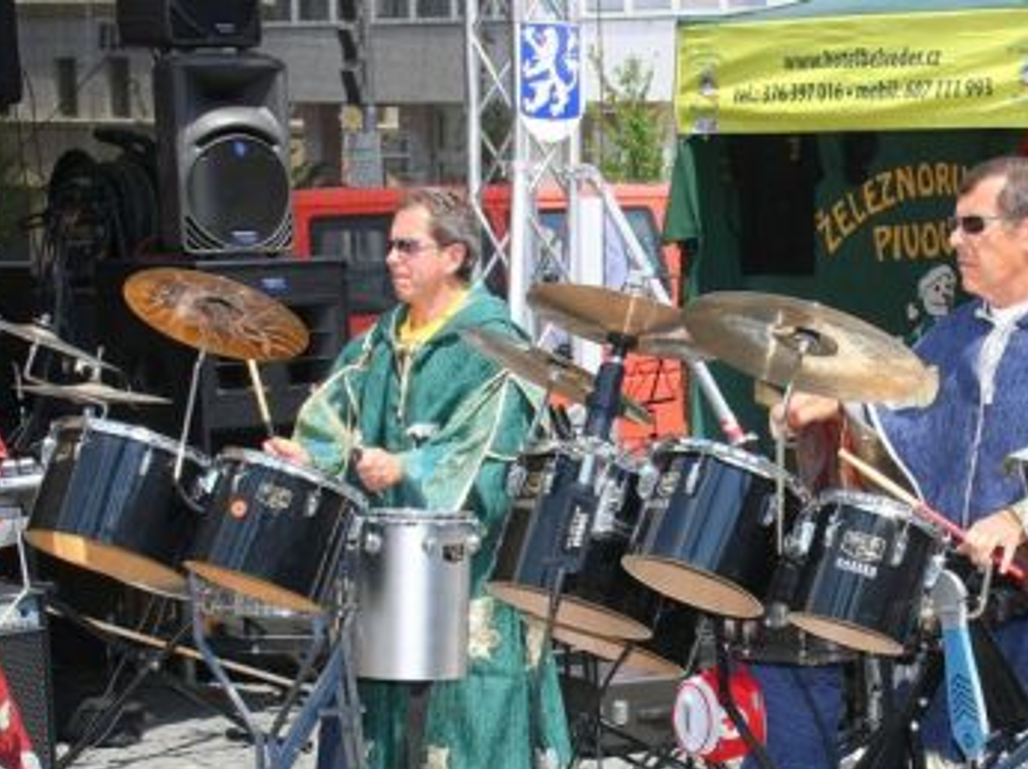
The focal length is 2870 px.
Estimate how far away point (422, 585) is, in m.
6.602
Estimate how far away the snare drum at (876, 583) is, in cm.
500.8
